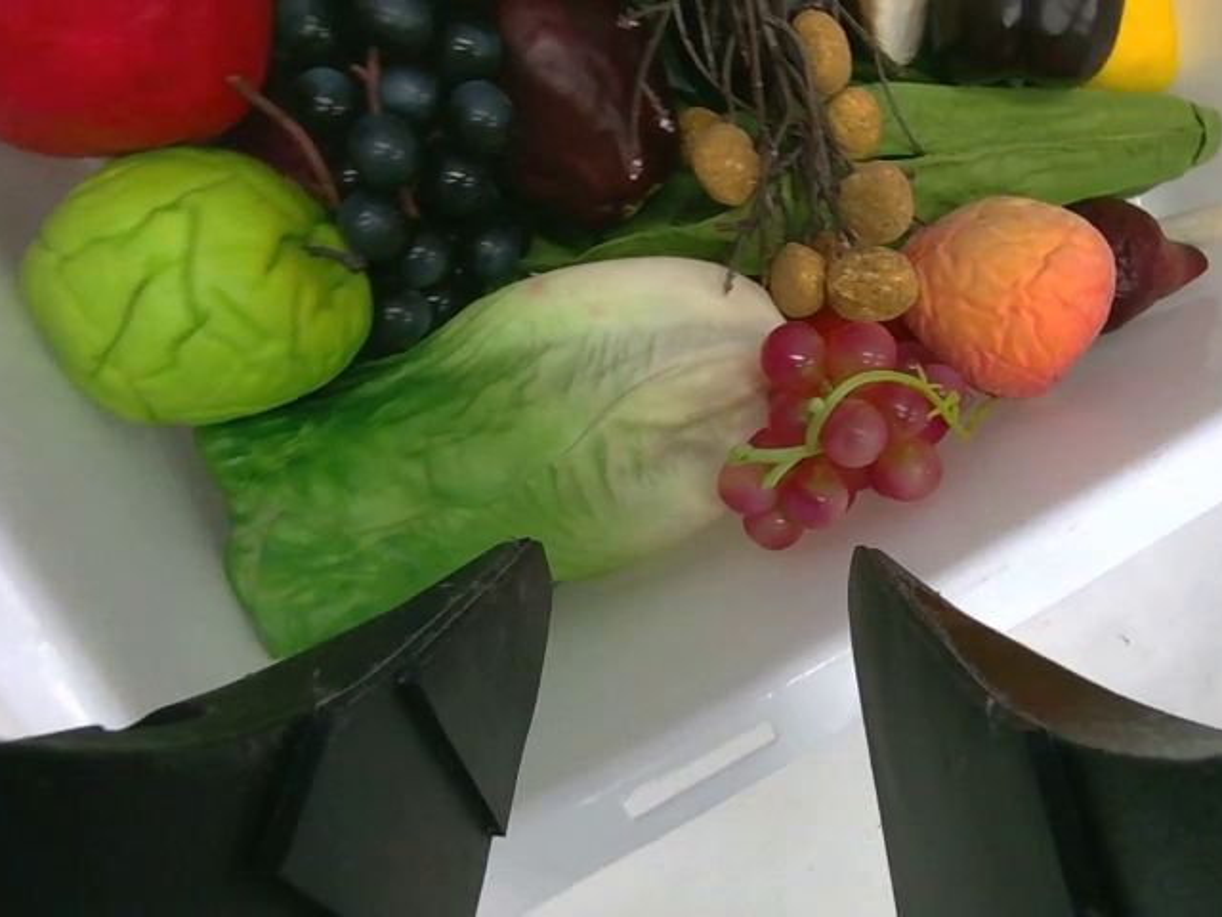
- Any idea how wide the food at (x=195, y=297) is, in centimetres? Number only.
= 6.8
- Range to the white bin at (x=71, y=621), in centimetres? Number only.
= 15.5
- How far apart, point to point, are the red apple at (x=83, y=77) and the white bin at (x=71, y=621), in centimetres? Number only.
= 10.5
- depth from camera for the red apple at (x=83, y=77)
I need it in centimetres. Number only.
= 15.8
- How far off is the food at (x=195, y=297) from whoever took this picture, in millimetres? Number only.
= 179
